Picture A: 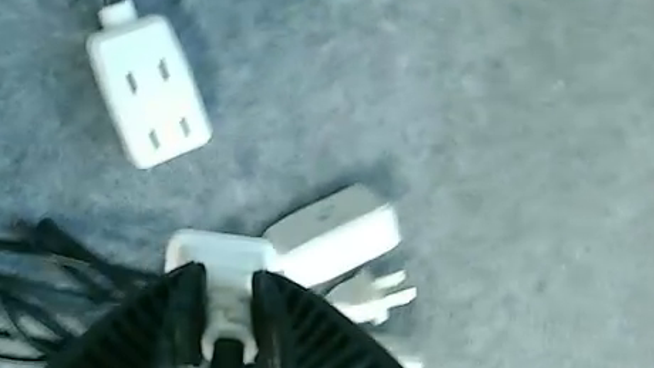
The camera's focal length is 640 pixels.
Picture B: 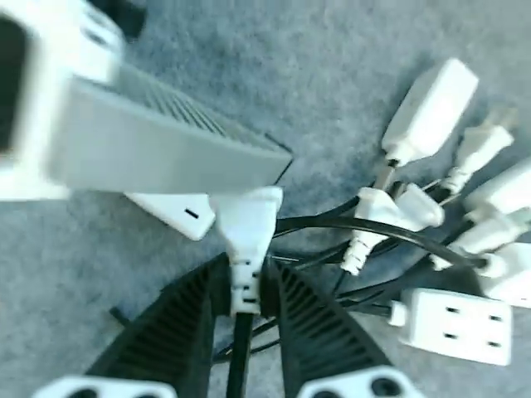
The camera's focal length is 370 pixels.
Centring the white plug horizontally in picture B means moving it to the left.
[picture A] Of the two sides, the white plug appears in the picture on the left.
